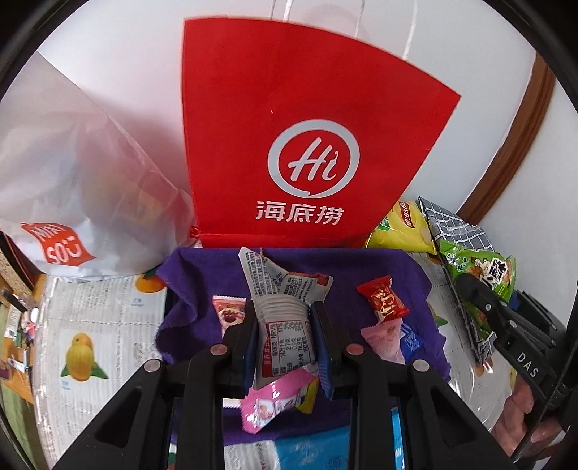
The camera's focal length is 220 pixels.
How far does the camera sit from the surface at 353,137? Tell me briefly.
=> Estimated at 16.5 centimetres.
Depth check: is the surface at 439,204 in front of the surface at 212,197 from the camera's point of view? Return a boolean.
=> false
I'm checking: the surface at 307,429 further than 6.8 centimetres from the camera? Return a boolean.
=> true
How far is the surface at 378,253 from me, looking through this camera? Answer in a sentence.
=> It's about 30.2 centimetres away.
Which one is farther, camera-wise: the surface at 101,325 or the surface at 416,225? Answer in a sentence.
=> I'd go with the surface at 416,225.
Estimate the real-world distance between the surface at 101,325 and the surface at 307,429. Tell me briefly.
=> Straight line: 26.4 centimetres.
